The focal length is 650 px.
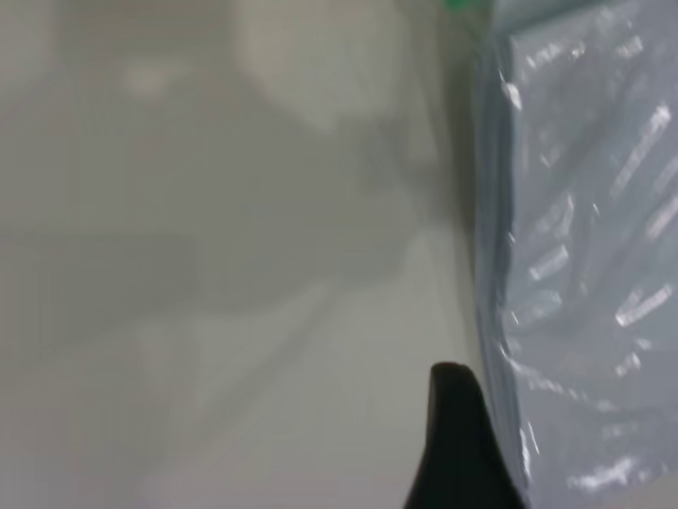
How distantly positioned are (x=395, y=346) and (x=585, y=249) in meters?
0.088

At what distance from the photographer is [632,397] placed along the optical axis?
307 mm

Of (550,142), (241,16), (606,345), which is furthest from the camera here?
(606,345)

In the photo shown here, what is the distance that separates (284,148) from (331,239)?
0.037m

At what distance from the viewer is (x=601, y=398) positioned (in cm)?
30.1

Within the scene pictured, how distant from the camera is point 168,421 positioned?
0.784 feet

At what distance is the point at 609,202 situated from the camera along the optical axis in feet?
0.863

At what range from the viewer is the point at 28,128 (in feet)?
0.636

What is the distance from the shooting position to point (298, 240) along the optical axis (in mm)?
231

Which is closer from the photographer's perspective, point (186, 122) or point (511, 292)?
point (186, 122)

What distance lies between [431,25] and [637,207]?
11.7cm

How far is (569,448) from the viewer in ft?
1.003

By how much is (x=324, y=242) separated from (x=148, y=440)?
97 mm

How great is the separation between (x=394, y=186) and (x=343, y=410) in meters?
0.093

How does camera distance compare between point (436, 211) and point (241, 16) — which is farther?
point (436, 211)

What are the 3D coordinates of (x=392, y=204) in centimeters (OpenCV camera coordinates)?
(1.7, -2.1, 23.7)

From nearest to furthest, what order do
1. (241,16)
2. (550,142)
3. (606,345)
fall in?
(241,16) < (550,142) < (606,345)

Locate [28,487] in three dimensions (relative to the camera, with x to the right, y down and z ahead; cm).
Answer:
(-11.2, 7.9, 23.1)

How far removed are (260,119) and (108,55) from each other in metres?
0.048

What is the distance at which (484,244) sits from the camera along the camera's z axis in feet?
0.830

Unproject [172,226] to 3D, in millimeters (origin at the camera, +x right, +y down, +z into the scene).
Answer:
(-58, -12, 216)

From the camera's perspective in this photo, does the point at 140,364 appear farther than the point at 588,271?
No

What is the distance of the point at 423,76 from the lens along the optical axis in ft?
0.738
